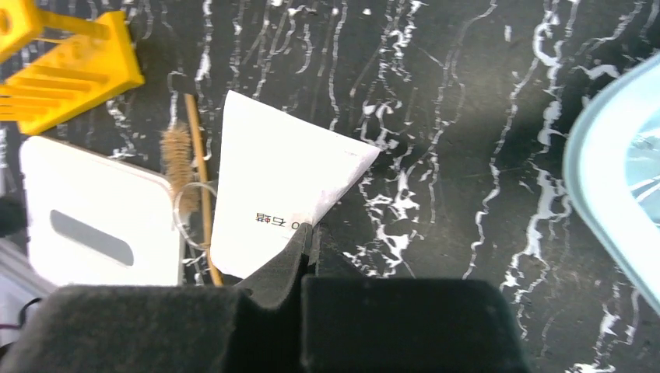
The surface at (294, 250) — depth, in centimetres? 10.6 centimetres from the camera.
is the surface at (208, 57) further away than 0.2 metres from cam yes
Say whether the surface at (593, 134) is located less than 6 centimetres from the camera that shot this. no
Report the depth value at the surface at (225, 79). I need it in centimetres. It's roughly 32.3 centimetres from the lens.
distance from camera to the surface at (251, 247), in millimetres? Roughly 157 millimetres from the viewpoint.
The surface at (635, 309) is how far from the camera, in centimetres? 22.4 centimetres.
